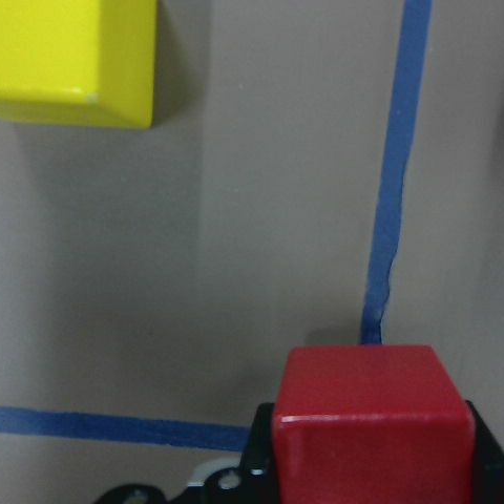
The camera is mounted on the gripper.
Question: How far apart sideways are the gripper tips and the yellow cube, and in what direction, in cm?
Answer: Left: 7.4 centimeters.

Question: How far should the fingers shift up or down, in the wrist frame, to be in line with the red block at [375, 422], in cm?
Answer: Up: 2.1 centimeters.

Question: In the gripper's own coordinates, how far up or down is the yellow cube from its approach axis, in cm?
Answer: Up: 10.8 centimeters.

